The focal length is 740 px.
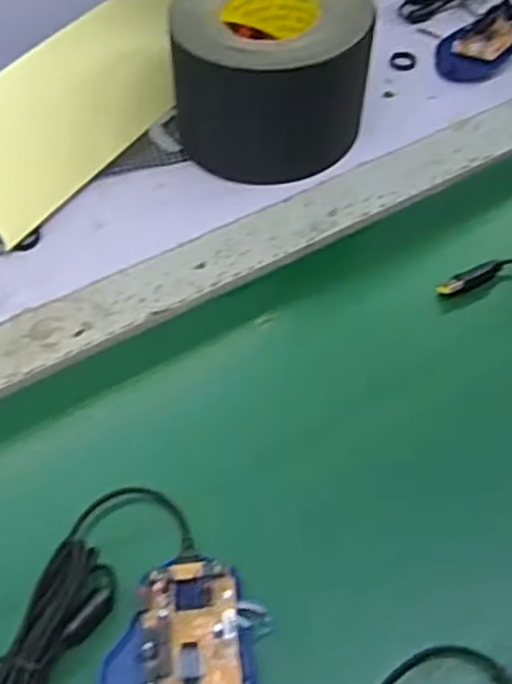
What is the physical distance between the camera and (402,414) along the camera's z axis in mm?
544

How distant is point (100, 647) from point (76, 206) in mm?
322

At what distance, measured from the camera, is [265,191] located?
56.2 centimetres

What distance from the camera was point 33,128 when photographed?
1.744 feet

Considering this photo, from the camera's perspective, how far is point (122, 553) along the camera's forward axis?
38.6cm

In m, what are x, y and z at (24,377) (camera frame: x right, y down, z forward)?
(-0.142, 0.021, 0.455)

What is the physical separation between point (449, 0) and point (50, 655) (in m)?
0.685

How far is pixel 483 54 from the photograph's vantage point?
653 mm

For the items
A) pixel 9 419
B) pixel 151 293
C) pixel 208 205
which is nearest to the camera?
pixel 9 419

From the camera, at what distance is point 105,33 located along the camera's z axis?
21.77 inches

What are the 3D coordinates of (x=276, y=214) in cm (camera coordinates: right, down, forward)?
(1.5, -9.5, 54.7)

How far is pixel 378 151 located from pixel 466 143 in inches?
2.95

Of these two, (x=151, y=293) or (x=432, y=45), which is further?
(x=432, y=45)

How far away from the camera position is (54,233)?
1.767 ft

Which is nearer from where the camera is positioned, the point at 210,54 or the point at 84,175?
the point at 210,54

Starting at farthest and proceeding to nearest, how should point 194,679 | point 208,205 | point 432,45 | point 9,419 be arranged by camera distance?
1. point 432,45
2. point 208,205
3. point 9,419
4. point 194,679

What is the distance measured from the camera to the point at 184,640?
355mm

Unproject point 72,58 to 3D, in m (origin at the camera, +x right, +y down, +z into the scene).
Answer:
(-0.137, -0.211, 0.540)

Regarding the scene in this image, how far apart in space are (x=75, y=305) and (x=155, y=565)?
19.2 cm

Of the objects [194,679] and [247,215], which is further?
[247,215]

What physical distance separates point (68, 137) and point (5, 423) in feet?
0.748

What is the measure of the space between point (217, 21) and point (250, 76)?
5.9 cm

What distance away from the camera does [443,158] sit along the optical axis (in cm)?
58.8
